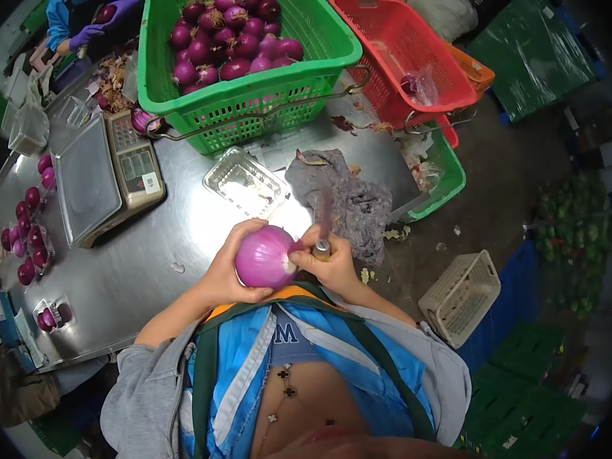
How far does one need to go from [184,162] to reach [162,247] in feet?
0.801

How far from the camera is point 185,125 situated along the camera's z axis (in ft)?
1.251

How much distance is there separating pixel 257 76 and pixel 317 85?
6.23 inches

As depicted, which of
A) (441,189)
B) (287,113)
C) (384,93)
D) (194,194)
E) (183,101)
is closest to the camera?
(183,101)

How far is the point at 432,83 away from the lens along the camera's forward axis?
815 millimetres

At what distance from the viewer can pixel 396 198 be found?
65.5 centimetres

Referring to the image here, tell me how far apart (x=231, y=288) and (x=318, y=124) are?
1.725 feet

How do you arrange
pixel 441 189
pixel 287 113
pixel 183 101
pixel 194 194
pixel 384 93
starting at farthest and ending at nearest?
pixel 441 189 → pixel 384 93 → pixel 194 194 → pixel 287 113 → pixel 183 101

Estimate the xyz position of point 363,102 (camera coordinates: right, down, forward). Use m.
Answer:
(0.186, -0.401, 0.654)

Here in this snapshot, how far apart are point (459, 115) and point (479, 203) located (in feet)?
3.019

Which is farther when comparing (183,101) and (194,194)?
(194,194)

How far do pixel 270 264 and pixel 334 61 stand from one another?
0.349 metres

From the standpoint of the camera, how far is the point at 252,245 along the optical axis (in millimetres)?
292

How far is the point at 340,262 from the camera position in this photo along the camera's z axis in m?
0.293

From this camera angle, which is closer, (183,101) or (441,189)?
(183,101)

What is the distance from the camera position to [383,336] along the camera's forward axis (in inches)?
10.20

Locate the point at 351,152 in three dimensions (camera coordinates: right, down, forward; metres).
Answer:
(0.131, -0.220, 0.646)

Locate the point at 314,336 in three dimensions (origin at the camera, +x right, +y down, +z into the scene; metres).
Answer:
(0.010, 0.112, 0.229)

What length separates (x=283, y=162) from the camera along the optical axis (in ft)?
2.000

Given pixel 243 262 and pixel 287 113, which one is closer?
pixel 243 262

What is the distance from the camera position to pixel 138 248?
1.768 feet

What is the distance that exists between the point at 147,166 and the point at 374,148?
2.160 ft

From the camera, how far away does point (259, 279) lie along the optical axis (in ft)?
0.933
